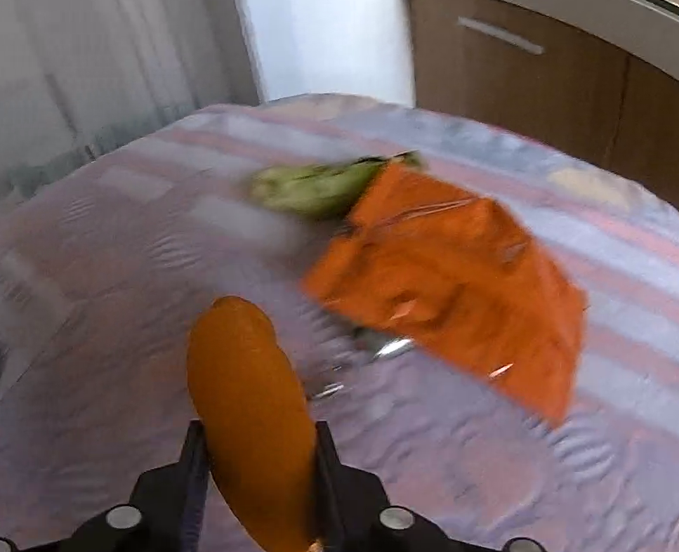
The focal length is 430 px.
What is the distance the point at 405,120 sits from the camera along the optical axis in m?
0.271

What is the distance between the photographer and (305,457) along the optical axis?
0.325ft

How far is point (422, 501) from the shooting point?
0.405 feet

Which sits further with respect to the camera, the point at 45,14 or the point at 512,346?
the point at 45,14

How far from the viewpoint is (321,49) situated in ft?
1.911

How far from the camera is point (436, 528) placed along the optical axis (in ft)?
0.237

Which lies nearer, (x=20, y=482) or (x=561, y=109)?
(x=20, y=482)

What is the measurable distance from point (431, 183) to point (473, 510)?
0.129m

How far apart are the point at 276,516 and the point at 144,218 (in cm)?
18.8

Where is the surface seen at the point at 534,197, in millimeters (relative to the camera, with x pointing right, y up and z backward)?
(104, 43, -212)

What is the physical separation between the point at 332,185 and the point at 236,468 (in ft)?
0.454

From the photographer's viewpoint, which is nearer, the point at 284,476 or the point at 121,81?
the point at 284,476

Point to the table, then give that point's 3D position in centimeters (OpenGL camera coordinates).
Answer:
(520, 491), at (6.3, -6.8, -12.2)

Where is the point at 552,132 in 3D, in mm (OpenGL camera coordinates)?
(248, 168, -436)

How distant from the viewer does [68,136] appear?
2.648 feet

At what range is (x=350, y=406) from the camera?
5.77 inches

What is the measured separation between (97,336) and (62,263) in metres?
0.070

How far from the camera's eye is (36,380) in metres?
0.159
